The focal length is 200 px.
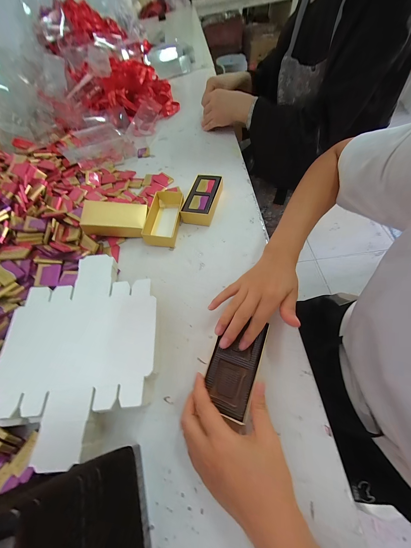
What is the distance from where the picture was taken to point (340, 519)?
18.7cm

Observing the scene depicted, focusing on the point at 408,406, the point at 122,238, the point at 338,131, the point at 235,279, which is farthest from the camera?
the point at 338,131

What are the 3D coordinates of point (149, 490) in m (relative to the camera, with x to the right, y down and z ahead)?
(-0.059, 0.228, 0.211)

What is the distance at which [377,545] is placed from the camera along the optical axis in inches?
25.14

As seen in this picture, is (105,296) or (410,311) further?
(105,296)

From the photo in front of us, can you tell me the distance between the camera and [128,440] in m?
0.235

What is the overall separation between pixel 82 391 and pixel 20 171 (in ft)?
1.581

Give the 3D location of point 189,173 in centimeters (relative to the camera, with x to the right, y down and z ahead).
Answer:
(-3.9, -24.9, 49.7)

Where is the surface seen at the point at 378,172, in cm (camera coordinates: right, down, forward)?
(20.9, -12.2, 24.1)

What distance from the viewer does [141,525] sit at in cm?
18.1

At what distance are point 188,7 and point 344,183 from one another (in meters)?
2.337

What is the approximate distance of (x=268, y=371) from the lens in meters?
0.259

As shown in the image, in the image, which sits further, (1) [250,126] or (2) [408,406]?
(1) [250,126]

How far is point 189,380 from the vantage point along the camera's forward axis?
0.260m

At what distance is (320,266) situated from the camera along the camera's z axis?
112.8 centimetres

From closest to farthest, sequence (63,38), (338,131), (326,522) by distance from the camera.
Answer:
(326,522), (338,131), (63,38)

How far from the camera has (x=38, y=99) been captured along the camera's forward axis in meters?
0.625

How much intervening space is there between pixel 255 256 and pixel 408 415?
0.842ft

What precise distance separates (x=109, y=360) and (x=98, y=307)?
76mm

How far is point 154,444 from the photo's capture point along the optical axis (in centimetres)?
23.2

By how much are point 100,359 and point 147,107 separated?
70.7 cm

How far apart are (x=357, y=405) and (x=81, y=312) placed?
0.443 meters
